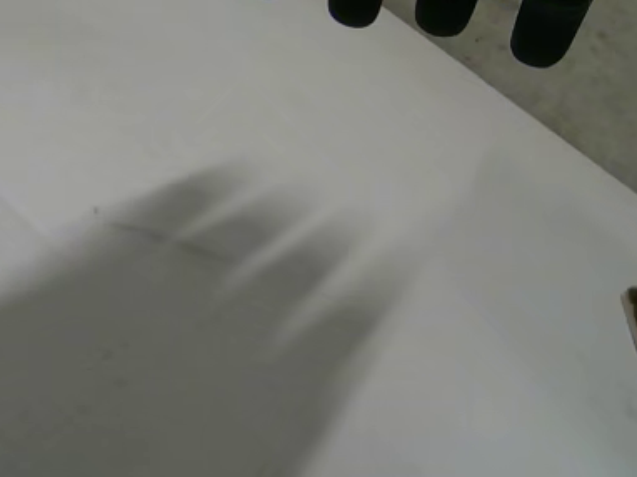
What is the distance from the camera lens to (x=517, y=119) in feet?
1.957

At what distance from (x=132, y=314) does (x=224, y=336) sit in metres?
0.028

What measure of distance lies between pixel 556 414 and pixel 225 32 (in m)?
0.250

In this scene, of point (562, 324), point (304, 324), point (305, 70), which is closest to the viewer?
point (304, 324)

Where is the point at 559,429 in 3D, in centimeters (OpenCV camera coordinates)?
(8.7, 6.9, 24.7)

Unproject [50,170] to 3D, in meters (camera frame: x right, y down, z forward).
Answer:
(-0.082, -0.021, 0.193)

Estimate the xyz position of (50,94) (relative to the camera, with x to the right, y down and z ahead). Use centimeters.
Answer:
(-9.4, -5.1, 22.4)

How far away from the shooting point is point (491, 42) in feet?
2.112

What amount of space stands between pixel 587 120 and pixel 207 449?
57.3cm

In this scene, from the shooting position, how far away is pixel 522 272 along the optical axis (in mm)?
334

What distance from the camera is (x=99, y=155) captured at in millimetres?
213

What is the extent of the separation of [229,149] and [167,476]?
15.2 cm

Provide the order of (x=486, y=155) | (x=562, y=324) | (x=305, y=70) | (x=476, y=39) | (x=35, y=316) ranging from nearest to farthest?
(x=35, y=316) → (x=562, y=324) → (x=305, y=70) → (x=486, y=155) → (x=476, y=39)

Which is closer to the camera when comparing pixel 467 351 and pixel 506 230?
pixel 467 351

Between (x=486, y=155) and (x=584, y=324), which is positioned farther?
(x=486, y=155)

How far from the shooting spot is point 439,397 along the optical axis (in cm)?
22.0

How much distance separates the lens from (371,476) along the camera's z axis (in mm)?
177

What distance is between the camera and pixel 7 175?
18.1 centimetres

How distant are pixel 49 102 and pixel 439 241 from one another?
17.9cm

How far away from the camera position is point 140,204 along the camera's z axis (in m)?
0.207

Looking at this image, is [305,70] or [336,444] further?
[305,70]

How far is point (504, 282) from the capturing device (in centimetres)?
31.4

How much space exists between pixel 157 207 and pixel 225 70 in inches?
5.22
